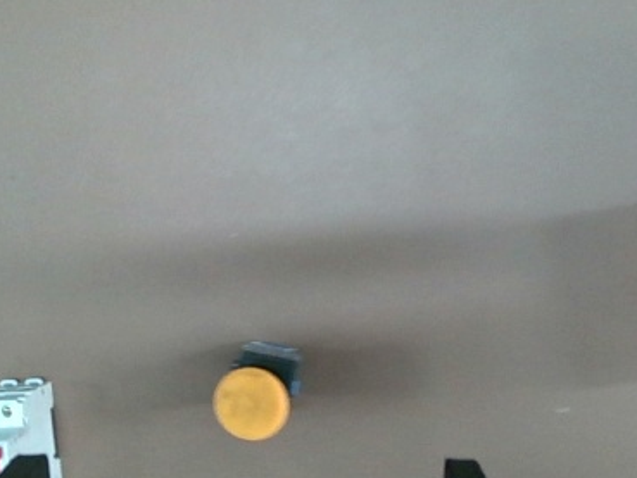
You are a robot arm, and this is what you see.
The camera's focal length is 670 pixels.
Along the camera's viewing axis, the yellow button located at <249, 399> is 347 mm out.
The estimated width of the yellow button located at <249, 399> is 40 mm.
